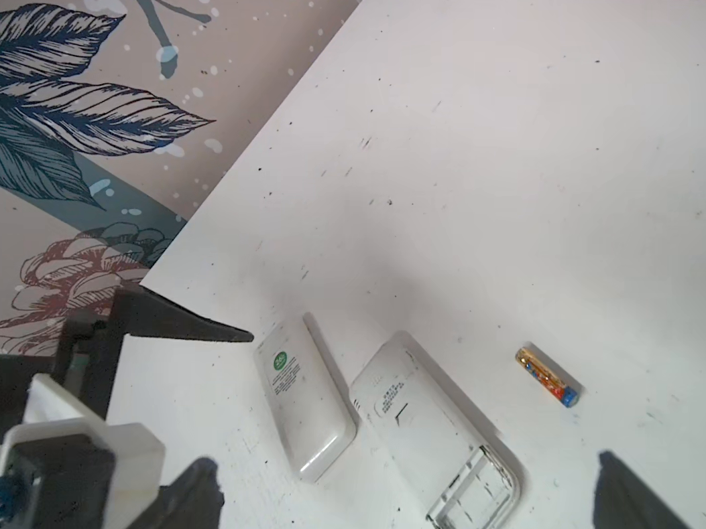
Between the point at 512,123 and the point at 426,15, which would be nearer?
the point at 512,123

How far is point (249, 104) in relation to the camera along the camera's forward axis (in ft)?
2.34

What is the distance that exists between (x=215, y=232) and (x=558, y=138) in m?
0.44

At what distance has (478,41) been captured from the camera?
0.45 metres

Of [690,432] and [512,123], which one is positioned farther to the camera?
[512,123]

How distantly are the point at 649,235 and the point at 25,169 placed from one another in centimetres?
69.5

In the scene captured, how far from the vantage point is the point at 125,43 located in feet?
1.99

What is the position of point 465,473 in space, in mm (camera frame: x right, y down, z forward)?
(67, 113, 269)

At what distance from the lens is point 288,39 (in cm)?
70.1

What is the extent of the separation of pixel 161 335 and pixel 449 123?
0.30 m

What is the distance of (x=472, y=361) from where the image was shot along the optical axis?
31.0 cm

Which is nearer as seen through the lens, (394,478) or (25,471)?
(25,471)

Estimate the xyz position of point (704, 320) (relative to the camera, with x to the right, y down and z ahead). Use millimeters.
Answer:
(195, 29, 232)

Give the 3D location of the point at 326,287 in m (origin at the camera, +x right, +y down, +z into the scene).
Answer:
(-0.022, 0.018, 0.435)

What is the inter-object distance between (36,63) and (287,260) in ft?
1.28

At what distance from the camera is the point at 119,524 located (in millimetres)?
190

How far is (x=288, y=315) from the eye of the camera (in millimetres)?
451

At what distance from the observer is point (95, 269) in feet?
2.31

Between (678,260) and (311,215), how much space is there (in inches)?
13.71

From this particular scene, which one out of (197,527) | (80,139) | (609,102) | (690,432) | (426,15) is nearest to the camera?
(197,527)

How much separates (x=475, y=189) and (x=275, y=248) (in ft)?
0.78

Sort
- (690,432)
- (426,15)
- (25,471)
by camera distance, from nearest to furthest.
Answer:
(25,471), (690,432), (426,15)

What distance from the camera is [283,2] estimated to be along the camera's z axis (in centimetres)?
67.4
